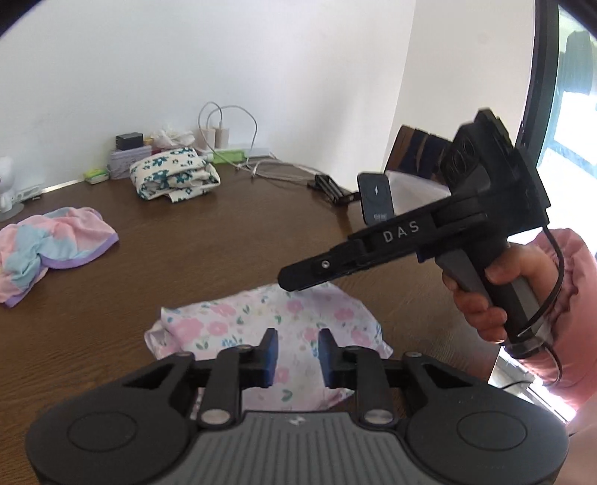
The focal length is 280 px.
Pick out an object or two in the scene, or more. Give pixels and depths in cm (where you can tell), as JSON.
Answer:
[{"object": "counter", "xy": [187, 261], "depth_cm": 31.4}, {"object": "brown table", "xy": [224, 243], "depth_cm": 35.8}, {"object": "flowery cloth", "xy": [269, 321]}]

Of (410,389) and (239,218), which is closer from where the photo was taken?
(410,389)

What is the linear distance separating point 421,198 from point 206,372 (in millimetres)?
823

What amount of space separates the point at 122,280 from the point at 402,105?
53.21 inches

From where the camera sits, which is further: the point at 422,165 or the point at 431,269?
the point at 422,165

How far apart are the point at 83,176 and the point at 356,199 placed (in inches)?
24.93

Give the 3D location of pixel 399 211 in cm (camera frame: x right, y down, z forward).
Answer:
(32.4, -18.8, 83.6)

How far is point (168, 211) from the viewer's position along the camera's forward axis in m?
0.411

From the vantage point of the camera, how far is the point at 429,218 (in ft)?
0.457

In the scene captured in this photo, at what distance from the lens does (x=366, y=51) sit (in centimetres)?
82.4

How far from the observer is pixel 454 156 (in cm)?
18.8

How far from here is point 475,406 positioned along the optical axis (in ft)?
0.185

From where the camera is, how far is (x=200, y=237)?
0.362 metres

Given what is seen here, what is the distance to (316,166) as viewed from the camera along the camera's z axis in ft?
3.336

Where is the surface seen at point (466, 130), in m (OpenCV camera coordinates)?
(0.117, -0.098, 0.149)

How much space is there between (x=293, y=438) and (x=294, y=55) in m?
0.946

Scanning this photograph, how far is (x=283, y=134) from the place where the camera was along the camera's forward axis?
839mm

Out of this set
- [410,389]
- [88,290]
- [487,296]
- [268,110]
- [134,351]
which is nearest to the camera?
[410,389]
